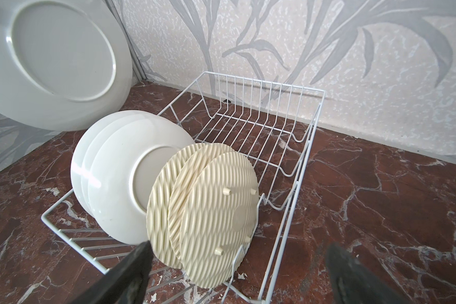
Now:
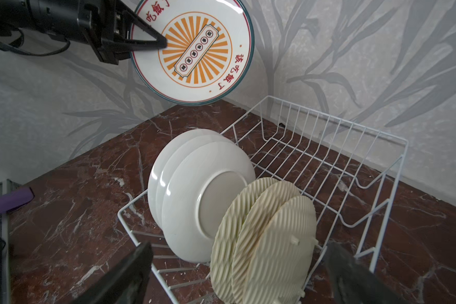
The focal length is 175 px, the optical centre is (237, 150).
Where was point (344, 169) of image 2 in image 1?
[282, 129]
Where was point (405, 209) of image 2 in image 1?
[332, 151]
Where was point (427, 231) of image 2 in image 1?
[349, 164]
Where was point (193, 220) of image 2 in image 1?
[129, 201]
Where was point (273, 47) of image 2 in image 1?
[201, 21]
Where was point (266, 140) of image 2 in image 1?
[211, 117]
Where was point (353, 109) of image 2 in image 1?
[283, 72]
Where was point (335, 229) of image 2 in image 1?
[277, 181]
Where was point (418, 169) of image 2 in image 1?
[341, 117]
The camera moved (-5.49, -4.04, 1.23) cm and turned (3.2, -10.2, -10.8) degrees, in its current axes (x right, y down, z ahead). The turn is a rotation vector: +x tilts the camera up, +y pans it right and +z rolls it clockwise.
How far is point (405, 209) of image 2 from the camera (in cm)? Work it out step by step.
Match in image 1: (332, 151)
Lens distortion: small
Without the rotation = (332, 151) rotated by (-3.2, 10.2, 10.8) degrees = (374, 185)
Parallax in x = 374 - 405 = -31 px
Pixels from centre = 374 - 237 = 137 px
Depth = (focal length * move right - pixels from centre * move ahead) / parallax = (175 * (-5.49) - 137 * 1.23) / (-31) = (-960.75 - 168.51) / (-31) = -1129.26 / (-31) = 36.4 cm
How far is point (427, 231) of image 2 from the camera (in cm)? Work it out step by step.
Match in image 1: (349, 164)
Lens distortion: small, but non-square pixels can throw off triangulation
Depth ~ 34.1 cm
